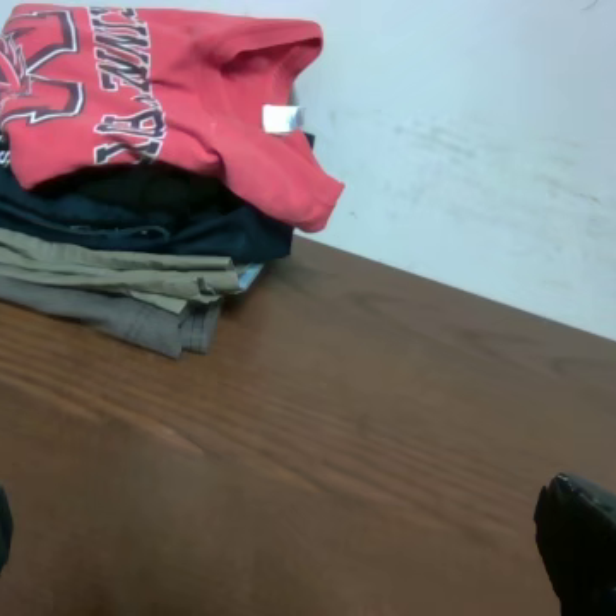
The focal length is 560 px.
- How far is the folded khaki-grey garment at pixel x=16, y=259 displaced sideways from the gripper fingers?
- 17.9 centimetres left
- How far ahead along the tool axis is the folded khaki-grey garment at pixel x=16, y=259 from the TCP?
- 28.6 centimetres
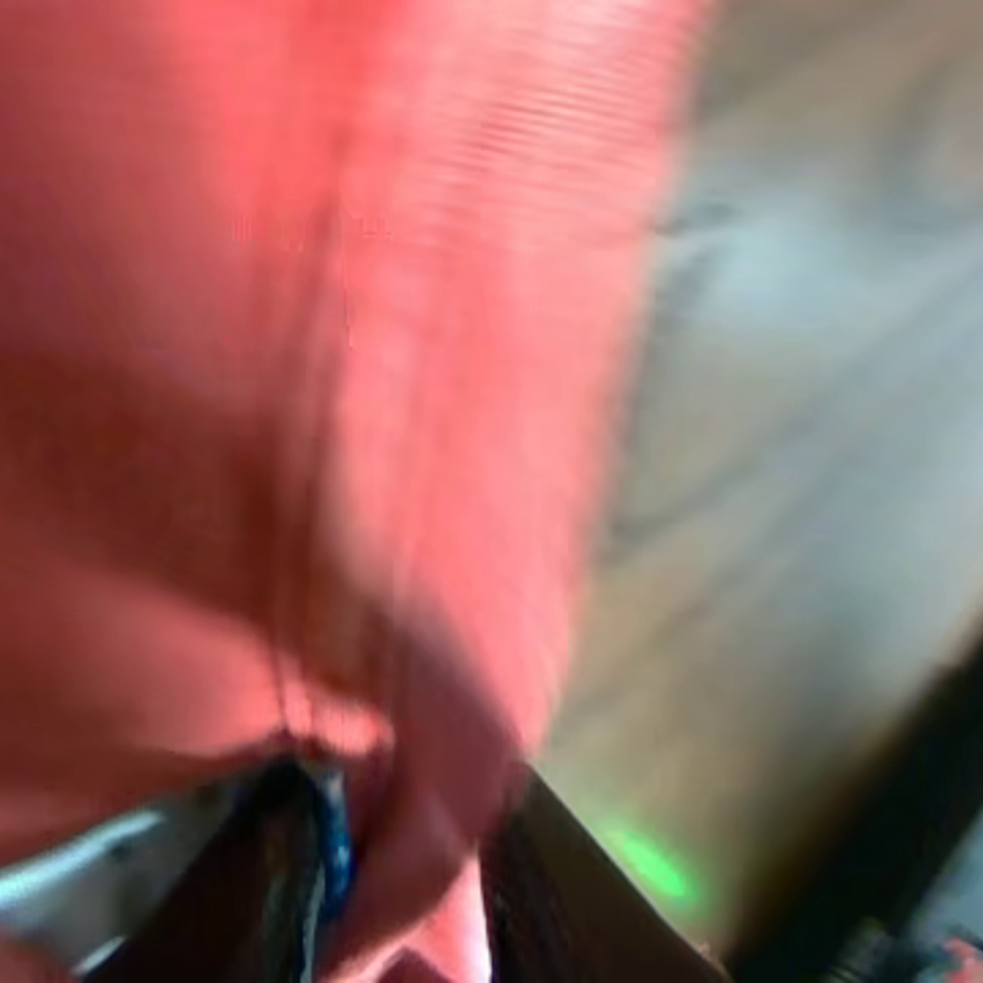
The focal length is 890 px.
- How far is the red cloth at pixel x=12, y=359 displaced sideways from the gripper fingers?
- 3.5 centimetres left
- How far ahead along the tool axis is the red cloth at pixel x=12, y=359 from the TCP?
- 0.9 centimetres
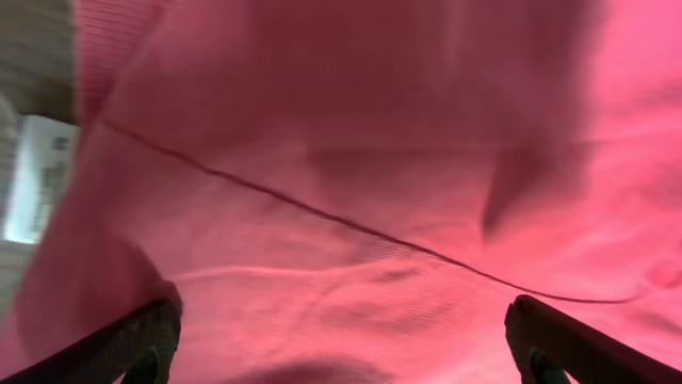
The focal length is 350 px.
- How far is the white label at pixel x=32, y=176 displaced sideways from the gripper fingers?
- 6.8 centimetres left
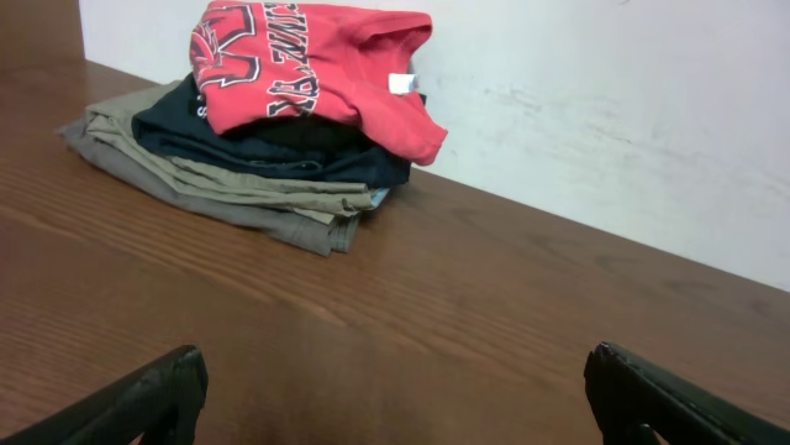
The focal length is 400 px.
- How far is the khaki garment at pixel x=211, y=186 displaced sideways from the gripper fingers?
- 17.7 centimetres left
